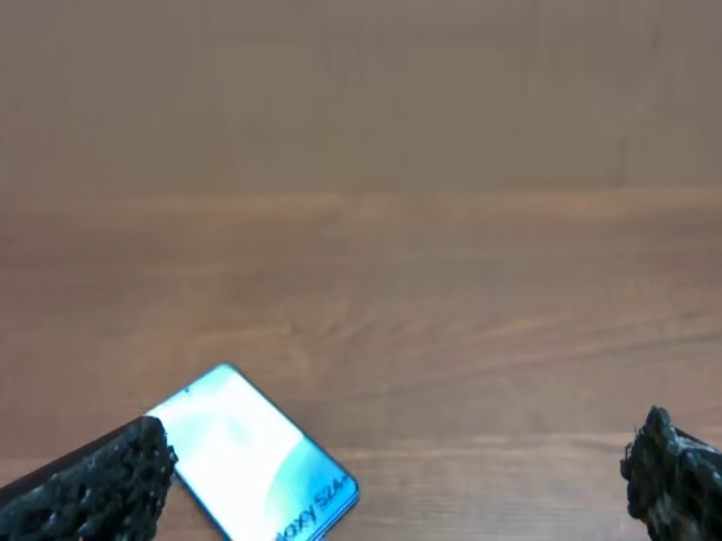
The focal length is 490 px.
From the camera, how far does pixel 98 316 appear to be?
0.470 metres

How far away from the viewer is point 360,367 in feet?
1.299

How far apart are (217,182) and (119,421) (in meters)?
0.350

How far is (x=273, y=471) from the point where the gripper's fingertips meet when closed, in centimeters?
25.2

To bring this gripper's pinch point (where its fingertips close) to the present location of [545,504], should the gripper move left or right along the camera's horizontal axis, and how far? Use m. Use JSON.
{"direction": "right", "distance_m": 0.106}

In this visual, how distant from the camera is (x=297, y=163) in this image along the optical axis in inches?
24.46

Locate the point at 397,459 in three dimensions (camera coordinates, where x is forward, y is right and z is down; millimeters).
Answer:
(328, 25, 127)

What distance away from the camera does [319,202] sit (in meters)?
0.616

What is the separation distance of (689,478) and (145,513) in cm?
9.5

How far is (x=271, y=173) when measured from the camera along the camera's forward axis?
24.86 inches

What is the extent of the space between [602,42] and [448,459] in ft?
1.569

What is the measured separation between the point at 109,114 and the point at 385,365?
456mm

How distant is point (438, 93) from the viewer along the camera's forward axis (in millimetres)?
564

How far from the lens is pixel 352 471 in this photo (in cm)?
32.4

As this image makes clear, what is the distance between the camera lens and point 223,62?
558 mm

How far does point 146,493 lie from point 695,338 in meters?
0.441

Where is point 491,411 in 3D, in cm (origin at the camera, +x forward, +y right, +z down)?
(35.1, 9.6, 10.3)

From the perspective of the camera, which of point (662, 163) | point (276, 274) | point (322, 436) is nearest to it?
point (322, 436)

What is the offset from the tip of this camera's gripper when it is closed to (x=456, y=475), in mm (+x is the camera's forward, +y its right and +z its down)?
(219, 54, 100)

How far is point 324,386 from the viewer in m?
0.382

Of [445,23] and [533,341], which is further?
[445,23]

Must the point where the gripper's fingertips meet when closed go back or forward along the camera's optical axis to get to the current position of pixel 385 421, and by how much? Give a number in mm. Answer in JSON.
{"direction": "forward", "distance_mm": 257}

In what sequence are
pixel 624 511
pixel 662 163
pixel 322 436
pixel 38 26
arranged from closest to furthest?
pixel 624 511
pixel 322 436
pixel 38 26
pixel 662 163

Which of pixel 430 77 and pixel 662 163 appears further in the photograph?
pixel 662 163

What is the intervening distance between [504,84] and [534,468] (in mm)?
425

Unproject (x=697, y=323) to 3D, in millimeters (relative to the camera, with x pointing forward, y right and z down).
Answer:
(403, 297, 47)

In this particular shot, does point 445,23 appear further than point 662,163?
No
